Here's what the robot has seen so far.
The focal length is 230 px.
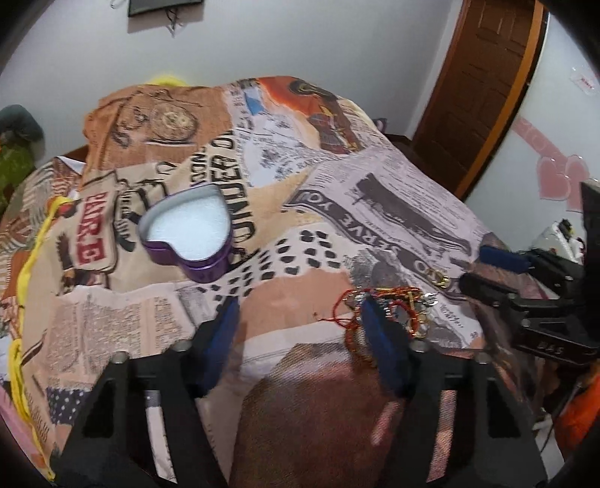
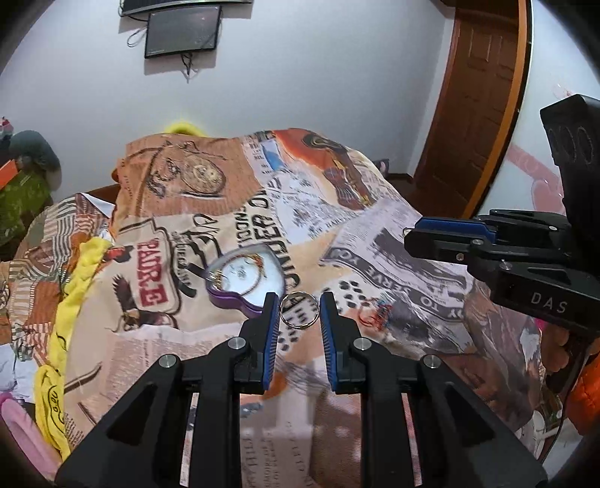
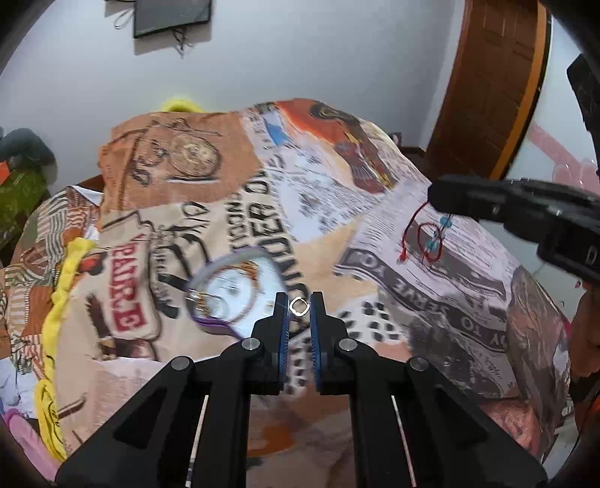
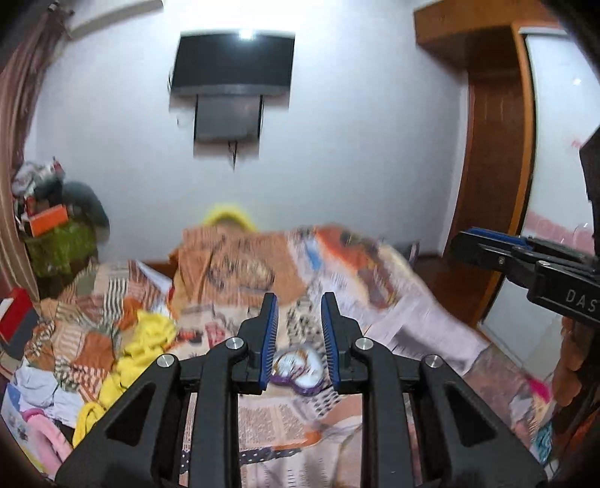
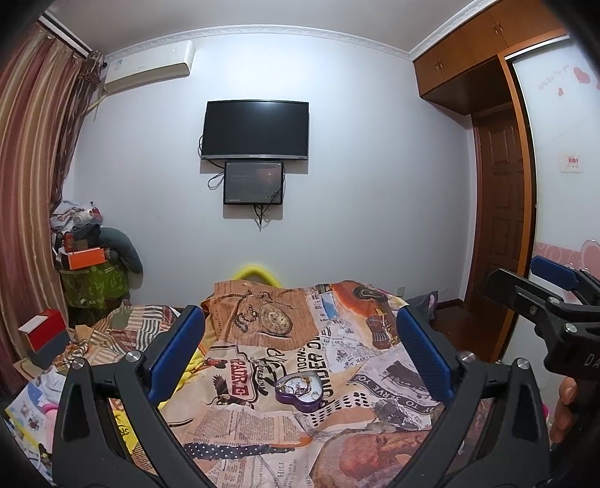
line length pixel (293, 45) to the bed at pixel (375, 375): 2.145 m
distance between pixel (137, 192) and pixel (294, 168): 1.199 m
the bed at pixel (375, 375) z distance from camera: 0.412 m
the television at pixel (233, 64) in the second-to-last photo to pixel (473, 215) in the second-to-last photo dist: 2.223 m
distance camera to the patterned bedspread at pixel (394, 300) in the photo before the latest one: 0.571 m
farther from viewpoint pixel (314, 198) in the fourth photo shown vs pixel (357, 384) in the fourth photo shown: pixel (314, 198) in the fourth photo shown
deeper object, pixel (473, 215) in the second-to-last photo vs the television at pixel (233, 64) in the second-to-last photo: pixel (473, 215) in the second-to-last photo
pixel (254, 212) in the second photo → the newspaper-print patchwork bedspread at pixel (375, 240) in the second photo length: 0.205 m
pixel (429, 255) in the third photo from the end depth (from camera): 0.251 m
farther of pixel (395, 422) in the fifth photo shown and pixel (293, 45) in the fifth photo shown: pixel (293, 45) in the fifth photo shown
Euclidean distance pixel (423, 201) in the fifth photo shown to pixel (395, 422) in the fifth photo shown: 1.854 m
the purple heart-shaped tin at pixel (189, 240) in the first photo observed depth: 0.194 m
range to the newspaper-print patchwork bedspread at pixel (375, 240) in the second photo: 0.343 m
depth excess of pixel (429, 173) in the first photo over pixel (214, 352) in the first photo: 1.666 m
